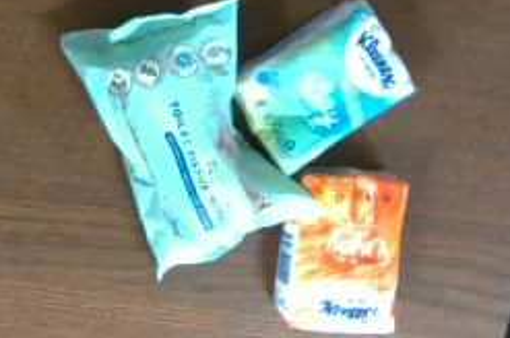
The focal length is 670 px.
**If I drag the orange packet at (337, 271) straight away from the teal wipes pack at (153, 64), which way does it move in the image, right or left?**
right

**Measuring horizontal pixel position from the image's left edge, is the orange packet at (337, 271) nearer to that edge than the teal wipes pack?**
no

